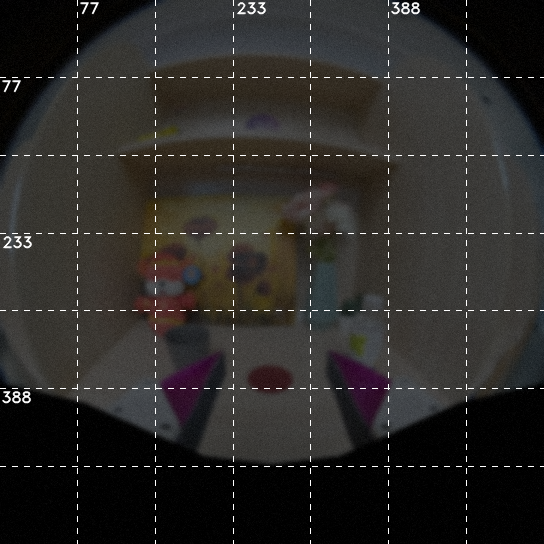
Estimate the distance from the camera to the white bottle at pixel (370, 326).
Roughly 32.5 centimeters from the viewpoint.
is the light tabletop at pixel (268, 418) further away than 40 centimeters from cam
no
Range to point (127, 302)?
Approximately 51.7 centimeters.
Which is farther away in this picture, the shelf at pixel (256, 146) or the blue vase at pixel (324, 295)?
The blue vase is the farther one.
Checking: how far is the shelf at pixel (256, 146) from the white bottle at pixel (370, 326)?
Around 47.6 centimeters.
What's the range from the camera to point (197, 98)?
It's roughly 56.9 centimeters from the lens.
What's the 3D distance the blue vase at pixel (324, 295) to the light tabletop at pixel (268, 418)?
About 37.5 centimeters apart.
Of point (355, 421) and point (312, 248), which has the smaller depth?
Pretty sure it's point (355, 421).
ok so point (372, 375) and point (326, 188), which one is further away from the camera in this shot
Point (326, 188) is further away.
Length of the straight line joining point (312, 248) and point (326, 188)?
They're about 17.5 centimeters apart.
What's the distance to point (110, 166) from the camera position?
35.6 centimeters, roughly.
